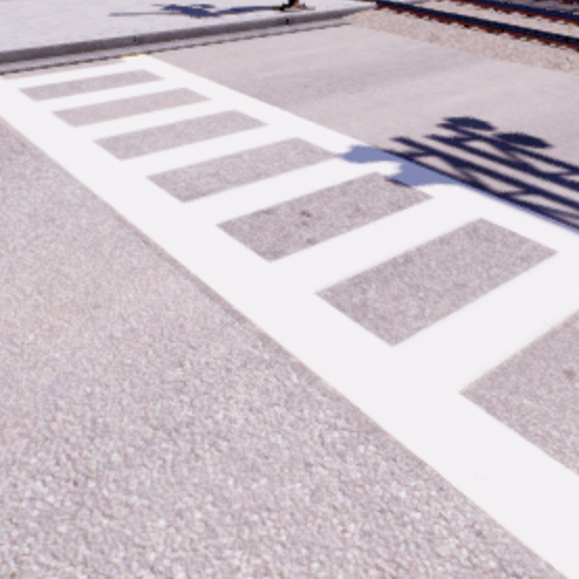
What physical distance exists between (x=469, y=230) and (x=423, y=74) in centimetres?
539

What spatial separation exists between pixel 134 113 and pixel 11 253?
142 inches

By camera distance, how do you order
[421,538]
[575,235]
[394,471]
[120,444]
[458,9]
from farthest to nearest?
1. [458,9]
2. [575,235]
3. [120,444]
4. [394,471]
5. [421,538]

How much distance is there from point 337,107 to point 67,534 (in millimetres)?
6547

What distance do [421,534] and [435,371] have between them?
113 cm

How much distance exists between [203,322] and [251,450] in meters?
1.22

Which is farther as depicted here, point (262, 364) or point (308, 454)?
point (262, 364)

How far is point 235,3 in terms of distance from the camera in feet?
48.7

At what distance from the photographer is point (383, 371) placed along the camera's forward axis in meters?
4.17

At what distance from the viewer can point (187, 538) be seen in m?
3.33

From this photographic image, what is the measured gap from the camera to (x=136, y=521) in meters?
3.44

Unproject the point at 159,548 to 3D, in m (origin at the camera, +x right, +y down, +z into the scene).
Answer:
(-0.54, 1.10, 3.30)

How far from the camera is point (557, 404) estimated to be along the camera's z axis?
3812 mm

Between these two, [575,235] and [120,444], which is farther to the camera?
[575,235]

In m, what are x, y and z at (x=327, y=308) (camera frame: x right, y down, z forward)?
(0.28, 0.11, 4.77)

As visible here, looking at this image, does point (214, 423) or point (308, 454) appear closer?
point (308, 454)

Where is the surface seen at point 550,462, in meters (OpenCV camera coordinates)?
(1.35, 0.87, 3.48)

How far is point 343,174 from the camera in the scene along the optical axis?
22.2 feet

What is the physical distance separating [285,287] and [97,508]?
79.4 inches

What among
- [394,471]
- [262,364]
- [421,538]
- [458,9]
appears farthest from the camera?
[458,9]

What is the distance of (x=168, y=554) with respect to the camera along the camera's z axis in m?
3.27

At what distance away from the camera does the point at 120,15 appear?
13532 mm

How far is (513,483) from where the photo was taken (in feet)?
11.1
